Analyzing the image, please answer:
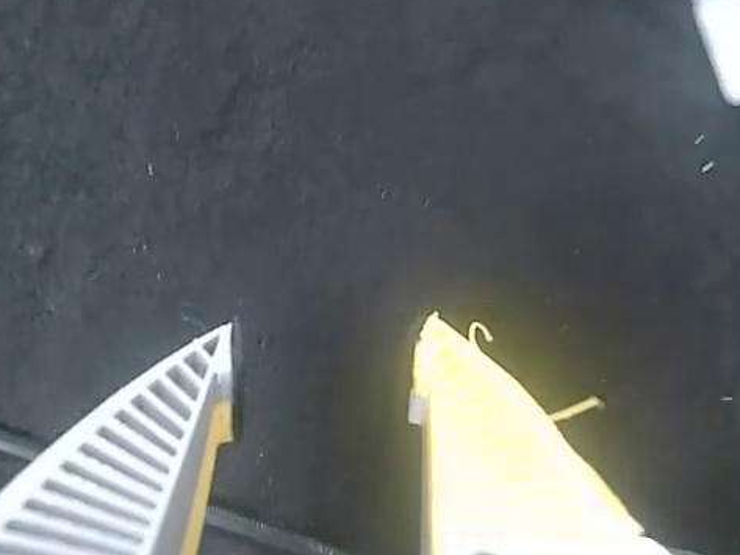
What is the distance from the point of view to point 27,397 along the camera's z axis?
162 millimetres

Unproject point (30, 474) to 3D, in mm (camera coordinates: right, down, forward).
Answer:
(-42, 24, 87)

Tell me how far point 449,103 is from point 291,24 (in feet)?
0.17

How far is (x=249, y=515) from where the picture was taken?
170 millimetres

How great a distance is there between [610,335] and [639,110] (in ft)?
0.23

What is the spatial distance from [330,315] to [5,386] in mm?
80

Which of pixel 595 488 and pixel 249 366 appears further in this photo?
pixel 249 366

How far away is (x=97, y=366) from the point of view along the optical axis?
0.550ft

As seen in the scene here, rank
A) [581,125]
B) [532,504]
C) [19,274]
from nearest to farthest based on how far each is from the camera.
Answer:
[532,504], [19,274], [581,125]

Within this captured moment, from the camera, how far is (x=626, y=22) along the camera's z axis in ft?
0.75

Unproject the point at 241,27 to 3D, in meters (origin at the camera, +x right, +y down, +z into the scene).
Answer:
(-0.036, -0.070, 0.195)

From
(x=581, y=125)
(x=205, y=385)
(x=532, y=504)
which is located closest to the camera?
(x=532, y=504)

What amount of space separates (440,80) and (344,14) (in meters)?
0.03

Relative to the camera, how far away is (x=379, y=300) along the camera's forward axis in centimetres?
18.9

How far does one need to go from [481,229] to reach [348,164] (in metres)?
0.04

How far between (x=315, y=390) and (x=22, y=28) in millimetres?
122

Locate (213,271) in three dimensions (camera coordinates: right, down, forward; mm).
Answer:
(-40, -2, 179)

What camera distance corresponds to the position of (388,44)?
8.09 inches

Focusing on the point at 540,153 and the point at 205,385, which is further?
the point at 540,153

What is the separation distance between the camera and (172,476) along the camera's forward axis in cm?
8.9

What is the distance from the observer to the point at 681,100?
0.740ft

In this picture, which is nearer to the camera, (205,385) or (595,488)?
(595,488)

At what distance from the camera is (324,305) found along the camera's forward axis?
185 mm
